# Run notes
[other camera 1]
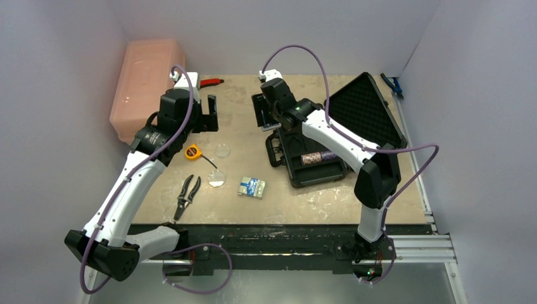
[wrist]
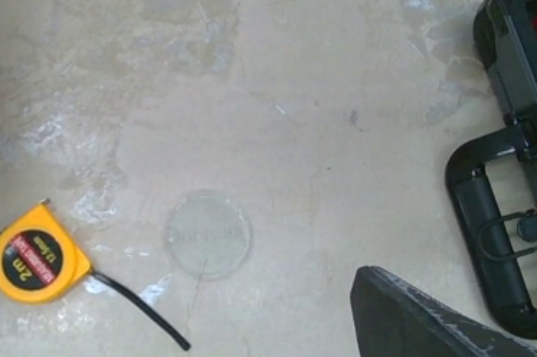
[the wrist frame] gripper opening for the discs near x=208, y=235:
6.1 cm.
